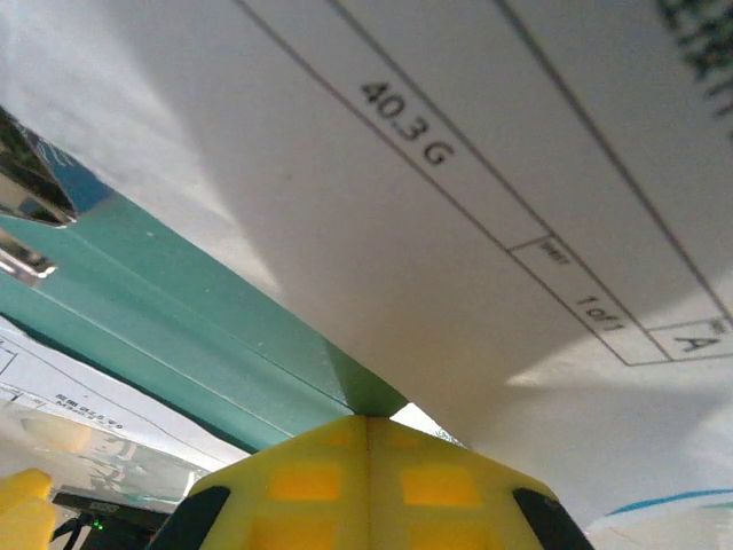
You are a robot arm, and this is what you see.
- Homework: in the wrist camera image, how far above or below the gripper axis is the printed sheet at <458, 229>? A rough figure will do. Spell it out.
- up: six centimetres
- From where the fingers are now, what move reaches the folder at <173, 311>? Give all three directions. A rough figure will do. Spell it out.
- left: three centimetres / up: three centimetres / back: zero centimetres
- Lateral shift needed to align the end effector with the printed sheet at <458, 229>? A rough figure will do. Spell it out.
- right: one centimetre
